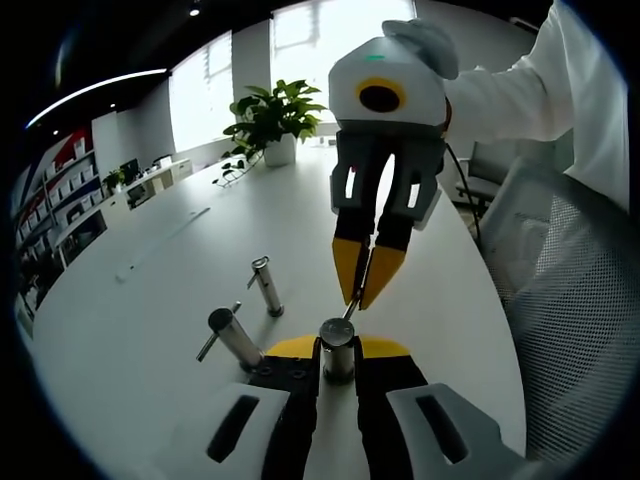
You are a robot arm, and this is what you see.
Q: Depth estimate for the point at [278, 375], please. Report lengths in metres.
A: 0.069
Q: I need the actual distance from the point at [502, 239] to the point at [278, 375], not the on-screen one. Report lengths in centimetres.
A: 32.8
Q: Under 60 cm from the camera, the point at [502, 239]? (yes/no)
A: yes
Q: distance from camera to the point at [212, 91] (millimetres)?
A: 2228
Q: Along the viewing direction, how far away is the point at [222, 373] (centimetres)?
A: 14.2
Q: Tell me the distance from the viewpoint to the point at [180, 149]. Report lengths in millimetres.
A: 2954
